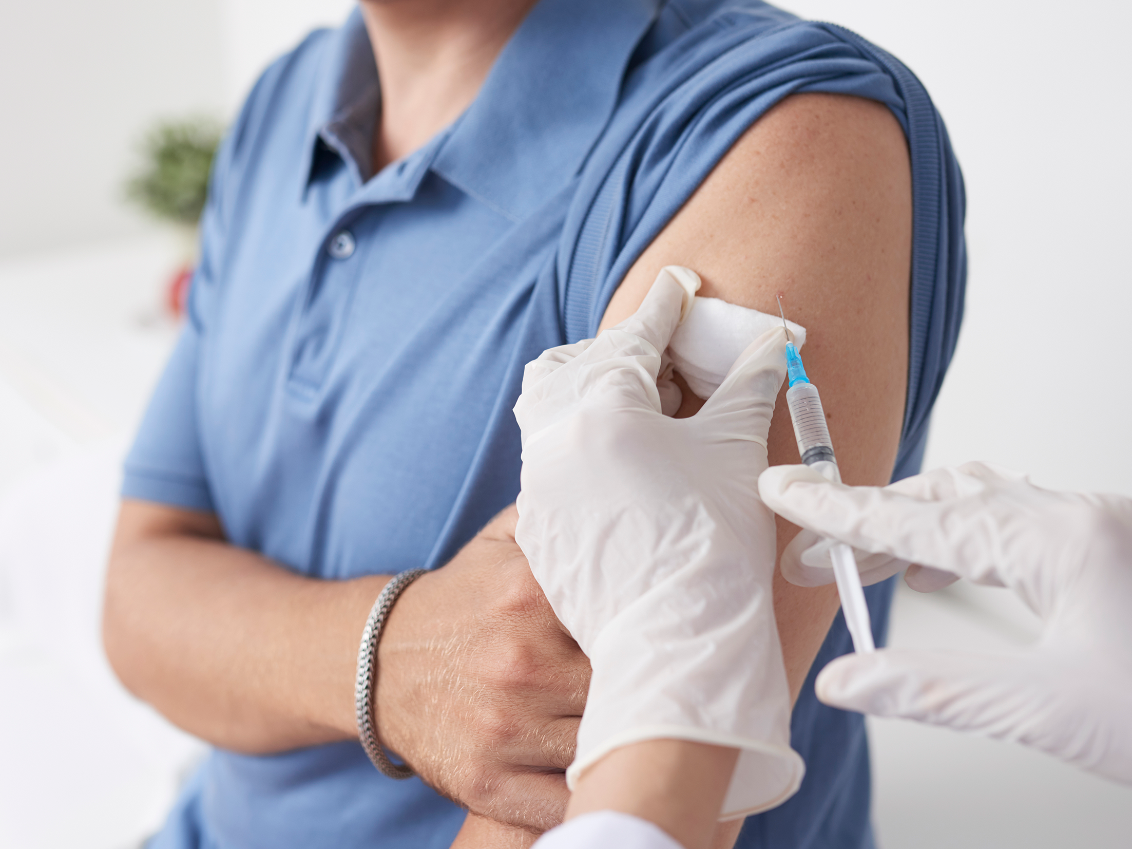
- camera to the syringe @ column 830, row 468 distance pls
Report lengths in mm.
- 459 mm
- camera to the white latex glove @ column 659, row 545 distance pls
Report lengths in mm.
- 444 mm
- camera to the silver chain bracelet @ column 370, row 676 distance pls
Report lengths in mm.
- 573 mm
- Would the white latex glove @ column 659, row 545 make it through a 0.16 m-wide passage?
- Yep
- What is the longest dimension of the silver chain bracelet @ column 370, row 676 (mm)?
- 81 mm
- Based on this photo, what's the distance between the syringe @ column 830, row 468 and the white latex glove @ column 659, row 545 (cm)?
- 6.7 cm
